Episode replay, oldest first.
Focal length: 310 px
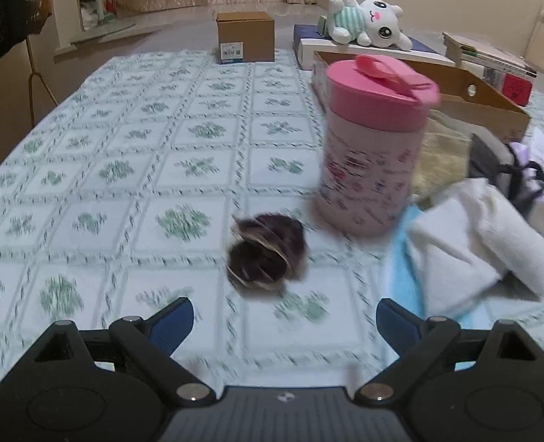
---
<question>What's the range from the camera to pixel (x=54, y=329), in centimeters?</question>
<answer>About 7.7 cm from the camera.</answer>
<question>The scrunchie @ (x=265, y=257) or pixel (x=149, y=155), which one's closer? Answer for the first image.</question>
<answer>The closer one is the scrunchie @ (x=265, y=257).</answer>
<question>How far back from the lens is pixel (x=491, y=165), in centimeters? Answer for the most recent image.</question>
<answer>I'd say 24.6 cm.</answer>
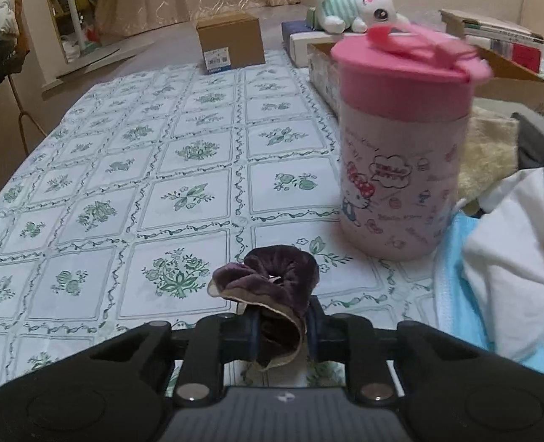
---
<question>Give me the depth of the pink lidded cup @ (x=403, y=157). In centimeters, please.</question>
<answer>Roughly 15.7 cm from the viewpoint.</answer>
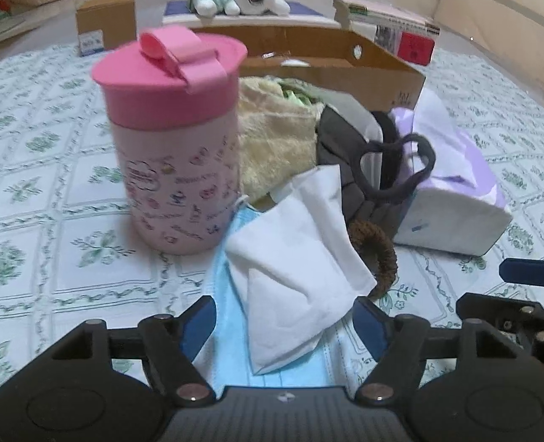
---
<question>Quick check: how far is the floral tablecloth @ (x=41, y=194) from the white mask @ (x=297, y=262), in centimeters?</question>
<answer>That's roughly 25.0 cm.</answer>
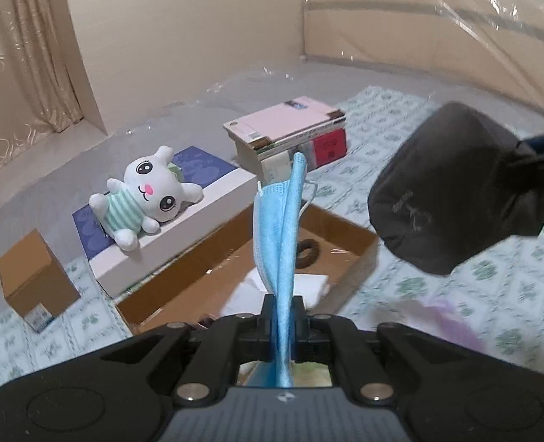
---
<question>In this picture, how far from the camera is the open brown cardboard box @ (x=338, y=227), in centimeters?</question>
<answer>I'd say 48.3 cm.</answer>
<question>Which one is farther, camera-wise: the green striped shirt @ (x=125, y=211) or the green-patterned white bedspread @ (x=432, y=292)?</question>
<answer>The green striped shirt is the more distant one.</answer>
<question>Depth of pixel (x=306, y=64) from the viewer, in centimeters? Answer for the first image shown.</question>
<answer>The camera is 59.5 cm from pixel (x=306, y=64).</answer>
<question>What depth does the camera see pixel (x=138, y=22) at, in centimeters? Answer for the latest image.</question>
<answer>About 104.0 cm.</answer>
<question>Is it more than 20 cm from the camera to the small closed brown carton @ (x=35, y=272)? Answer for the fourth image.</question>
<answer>yes</answer>
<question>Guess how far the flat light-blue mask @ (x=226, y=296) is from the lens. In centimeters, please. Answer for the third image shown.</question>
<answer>20.3 cm, roughly.</answer>
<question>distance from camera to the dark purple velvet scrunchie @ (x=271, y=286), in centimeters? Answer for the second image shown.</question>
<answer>The camera is 13.0 cm from the dark purple velvet scrunchie @ (x=271, y=286).</answer>
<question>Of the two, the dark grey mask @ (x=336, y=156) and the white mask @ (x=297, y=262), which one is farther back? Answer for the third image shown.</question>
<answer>The dark grey mask is the farther one.</answer>
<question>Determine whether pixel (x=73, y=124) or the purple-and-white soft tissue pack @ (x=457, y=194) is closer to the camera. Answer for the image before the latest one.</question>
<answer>The purple-and-white soft tissue pack @ (x=457, y=194), it seems.</answer>
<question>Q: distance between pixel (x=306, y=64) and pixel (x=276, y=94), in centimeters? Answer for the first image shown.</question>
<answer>I'd say 16.6 cm.</answer>
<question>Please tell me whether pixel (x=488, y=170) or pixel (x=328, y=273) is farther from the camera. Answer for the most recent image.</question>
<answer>I'd go with pixel (x=328, y=273).</answer>
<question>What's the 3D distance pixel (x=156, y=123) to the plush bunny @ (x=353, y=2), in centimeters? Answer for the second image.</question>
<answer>Around 42.5 cm.</answer>
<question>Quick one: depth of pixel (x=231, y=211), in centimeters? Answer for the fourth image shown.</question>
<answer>60.0 cm.</answer>
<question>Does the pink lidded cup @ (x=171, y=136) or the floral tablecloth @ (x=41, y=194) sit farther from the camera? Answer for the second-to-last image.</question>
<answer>The floral tablecloth is deeper.</answer>
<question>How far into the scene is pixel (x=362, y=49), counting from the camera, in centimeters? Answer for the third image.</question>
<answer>Depth: 48.8 cm.</answer>
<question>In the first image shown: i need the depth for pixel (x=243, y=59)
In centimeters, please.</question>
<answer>62.9 cm, roughly.</answer>
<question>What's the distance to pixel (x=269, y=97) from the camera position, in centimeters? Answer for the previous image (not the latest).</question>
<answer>The camera is 24.4 cm from pixel (x=269, y=97).</answer>
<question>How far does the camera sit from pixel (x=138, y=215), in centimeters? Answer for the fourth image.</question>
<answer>49.7 cm, roughly.</answer>
